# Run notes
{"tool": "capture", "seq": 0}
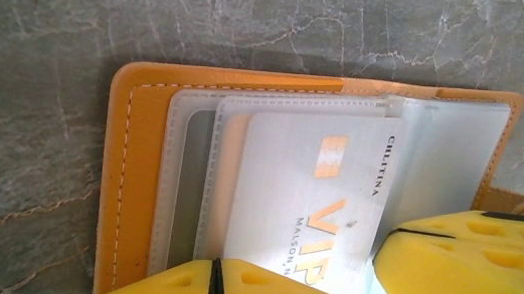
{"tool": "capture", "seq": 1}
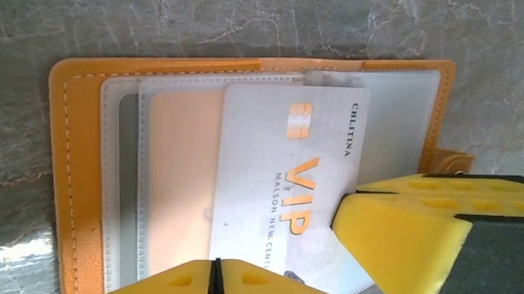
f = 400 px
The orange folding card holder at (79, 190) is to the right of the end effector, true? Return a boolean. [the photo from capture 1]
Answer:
false
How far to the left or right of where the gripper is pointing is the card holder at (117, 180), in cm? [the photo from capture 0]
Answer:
1.9 cm to the left
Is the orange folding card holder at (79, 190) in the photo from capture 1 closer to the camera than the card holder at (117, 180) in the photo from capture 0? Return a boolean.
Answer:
false
